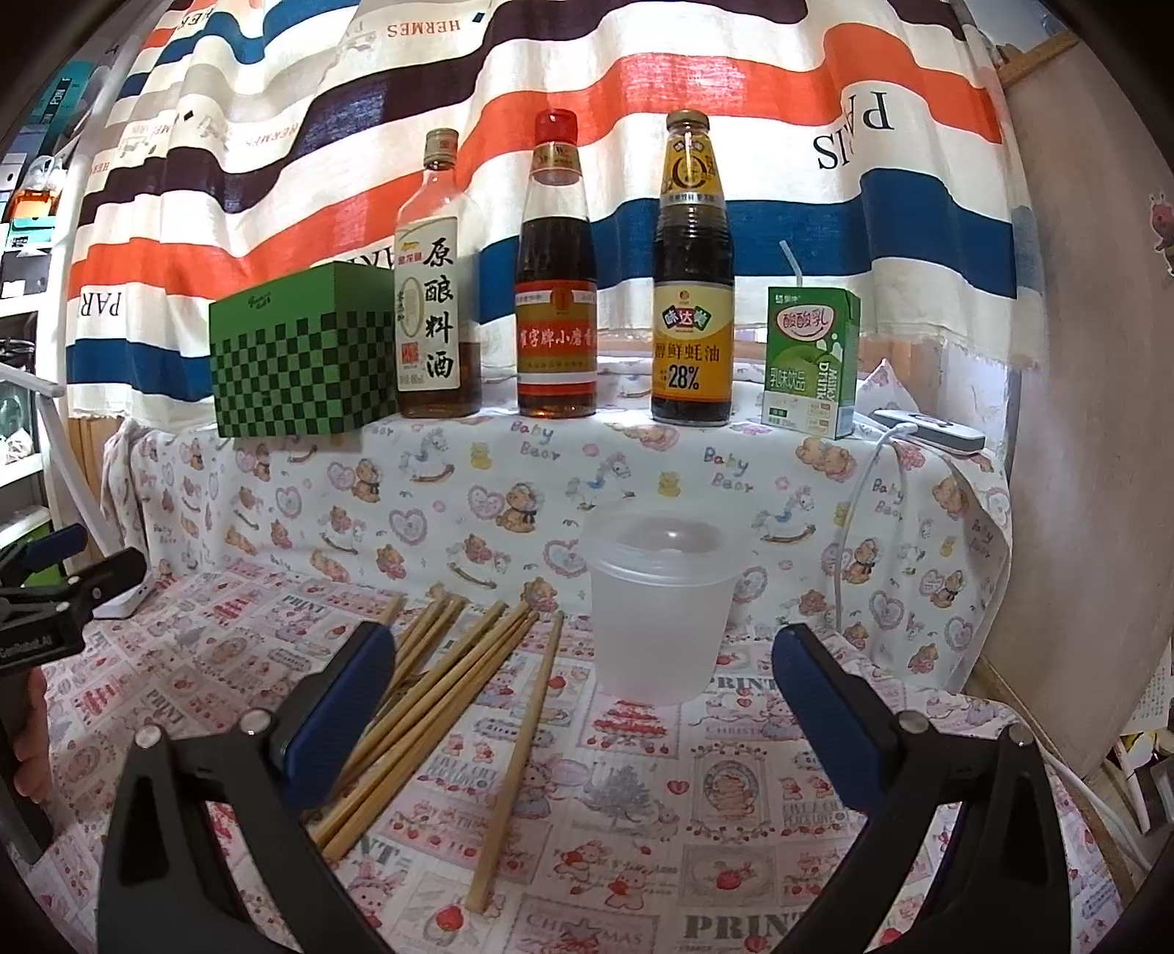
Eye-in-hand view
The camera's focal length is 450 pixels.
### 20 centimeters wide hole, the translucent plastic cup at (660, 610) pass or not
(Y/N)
Y

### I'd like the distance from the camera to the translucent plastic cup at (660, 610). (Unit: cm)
21.5 centimeters

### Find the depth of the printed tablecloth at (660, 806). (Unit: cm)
17.1 centimeters

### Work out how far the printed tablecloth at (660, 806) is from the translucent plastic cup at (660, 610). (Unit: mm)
98 millimeters

